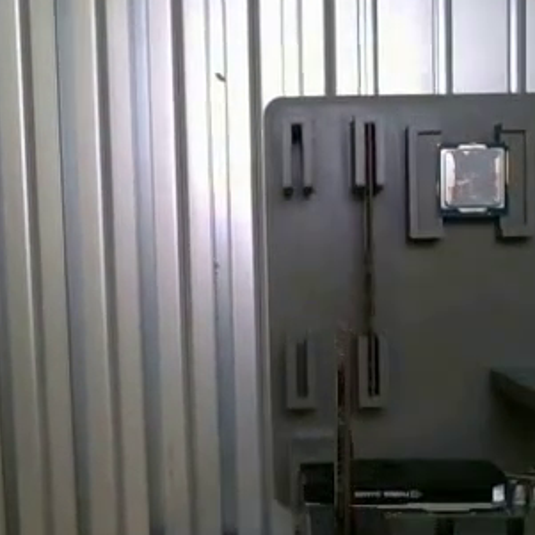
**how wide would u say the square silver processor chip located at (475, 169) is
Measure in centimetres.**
3.3 centimetres

